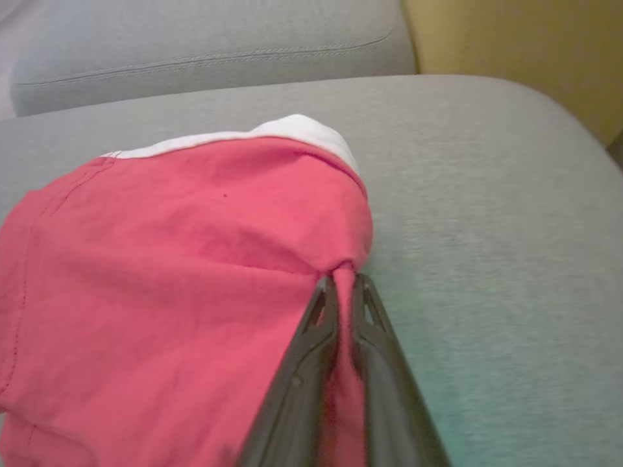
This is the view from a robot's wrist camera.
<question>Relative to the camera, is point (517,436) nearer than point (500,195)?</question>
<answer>yes</answer>
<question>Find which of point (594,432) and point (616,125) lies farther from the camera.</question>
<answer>Point (616,125) lies farther out.</answer>
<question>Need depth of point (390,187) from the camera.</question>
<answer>Somewhere near 219 millimetres.</answer>
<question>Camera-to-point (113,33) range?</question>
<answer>Approximately 459 millimetres.</answer>
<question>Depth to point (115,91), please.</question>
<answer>The camera is 423 millimetres from point (115,91).</answer>
